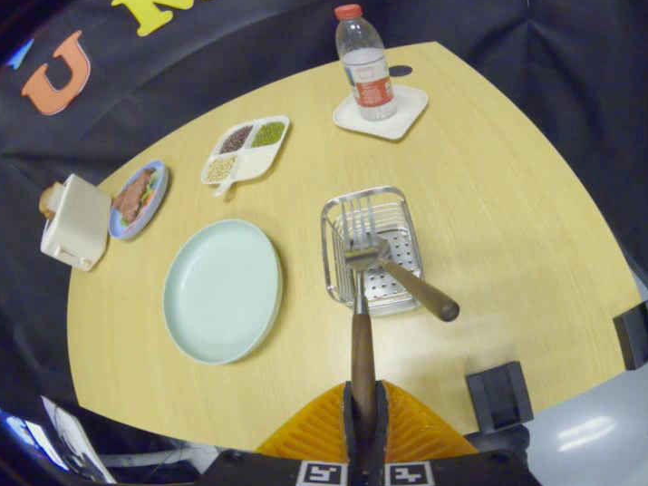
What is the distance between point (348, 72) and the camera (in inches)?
13.65

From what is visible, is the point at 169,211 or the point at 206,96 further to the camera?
the point at 206,96

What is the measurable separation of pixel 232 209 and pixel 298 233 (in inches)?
5.50

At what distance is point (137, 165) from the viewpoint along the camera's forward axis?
69.6 centimetres

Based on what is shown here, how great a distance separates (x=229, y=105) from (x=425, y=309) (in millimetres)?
705

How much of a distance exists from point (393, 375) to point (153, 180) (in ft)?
2.085

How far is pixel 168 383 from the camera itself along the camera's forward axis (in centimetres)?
33.9

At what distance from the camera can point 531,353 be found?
21.2 cm

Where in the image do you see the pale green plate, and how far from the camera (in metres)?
(223, 290), 0.372 metres

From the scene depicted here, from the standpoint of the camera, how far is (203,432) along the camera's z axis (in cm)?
28.5

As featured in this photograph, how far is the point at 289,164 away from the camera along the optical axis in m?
0.447

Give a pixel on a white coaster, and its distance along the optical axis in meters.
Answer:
(406, 115), 0.404 meters

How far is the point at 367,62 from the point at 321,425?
0.429 meters

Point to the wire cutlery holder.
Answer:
(397,206)

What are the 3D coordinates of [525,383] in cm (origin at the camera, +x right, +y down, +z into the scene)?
(17.2, 14.3, 18.3)

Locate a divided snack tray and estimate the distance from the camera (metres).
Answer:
(246, 150), 0.481 metres

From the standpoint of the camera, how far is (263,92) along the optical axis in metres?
0.623

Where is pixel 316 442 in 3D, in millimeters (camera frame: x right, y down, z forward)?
(-7, 79, 79)

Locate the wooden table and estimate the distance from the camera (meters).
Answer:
(513,222), 0.280 meters

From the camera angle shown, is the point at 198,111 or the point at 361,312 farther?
the point at 198,111

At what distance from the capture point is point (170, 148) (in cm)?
65.3

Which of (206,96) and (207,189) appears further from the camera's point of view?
(206,96)

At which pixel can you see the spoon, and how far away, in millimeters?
[422, 290], 152 millimeters
